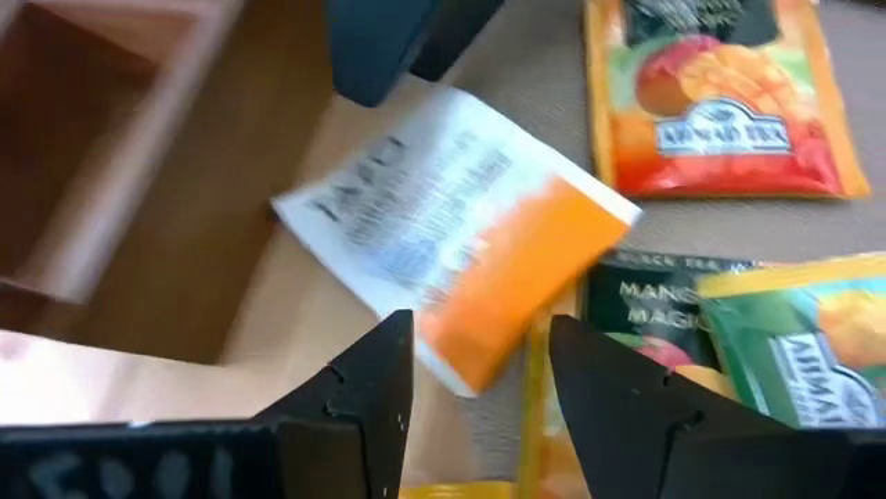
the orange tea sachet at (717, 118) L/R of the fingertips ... right
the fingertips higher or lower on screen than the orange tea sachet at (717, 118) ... lower
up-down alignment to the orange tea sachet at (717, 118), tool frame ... 2 in up
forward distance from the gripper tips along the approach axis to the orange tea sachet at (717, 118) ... 1 in
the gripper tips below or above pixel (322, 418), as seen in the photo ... above
